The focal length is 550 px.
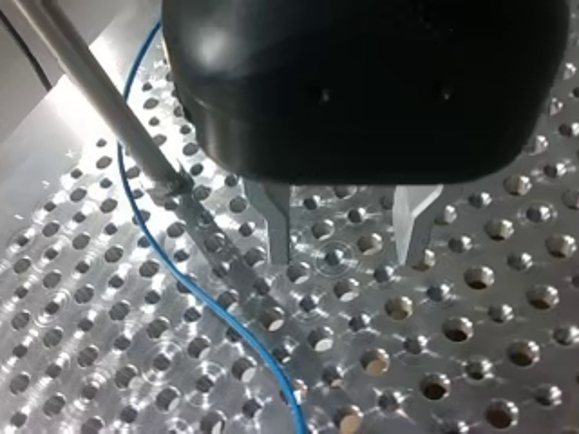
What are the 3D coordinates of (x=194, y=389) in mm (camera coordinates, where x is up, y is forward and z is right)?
(-59, 188, -33)

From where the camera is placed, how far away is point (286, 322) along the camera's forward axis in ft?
0.630

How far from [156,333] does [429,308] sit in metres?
0.100

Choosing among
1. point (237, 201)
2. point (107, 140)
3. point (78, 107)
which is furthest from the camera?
point (78, 107)

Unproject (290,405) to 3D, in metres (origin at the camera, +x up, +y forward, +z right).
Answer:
(-0.061, 0.175, 0.000)

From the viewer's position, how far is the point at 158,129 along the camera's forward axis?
26.9 cm

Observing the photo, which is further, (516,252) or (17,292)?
(17,292)

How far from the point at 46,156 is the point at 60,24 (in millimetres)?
124

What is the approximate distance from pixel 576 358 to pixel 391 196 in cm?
8.4

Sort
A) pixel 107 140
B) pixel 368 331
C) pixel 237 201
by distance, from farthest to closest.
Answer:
pixel 107 140 > pixel 237 201 > pixel 368 331

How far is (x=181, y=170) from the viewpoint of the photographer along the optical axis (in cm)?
24.5

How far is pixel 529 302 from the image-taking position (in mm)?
173

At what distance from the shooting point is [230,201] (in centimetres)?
23.1

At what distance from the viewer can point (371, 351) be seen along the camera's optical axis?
178 millimetres

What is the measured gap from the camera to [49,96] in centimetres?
31.1

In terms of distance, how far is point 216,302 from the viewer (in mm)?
204

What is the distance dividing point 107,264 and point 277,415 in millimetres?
100

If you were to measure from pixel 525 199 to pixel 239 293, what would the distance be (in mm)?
108

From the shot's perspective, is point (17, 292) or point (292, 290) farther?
point (17, 292)

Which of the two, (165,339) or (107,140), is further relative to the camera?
(107,140)

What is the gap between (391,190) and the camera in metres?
0.210

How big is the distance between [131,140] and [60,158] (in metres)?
0.080

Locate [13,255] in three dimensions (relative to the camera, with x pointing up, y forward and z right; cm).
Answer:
(-1.7, 24.8, -12.3)
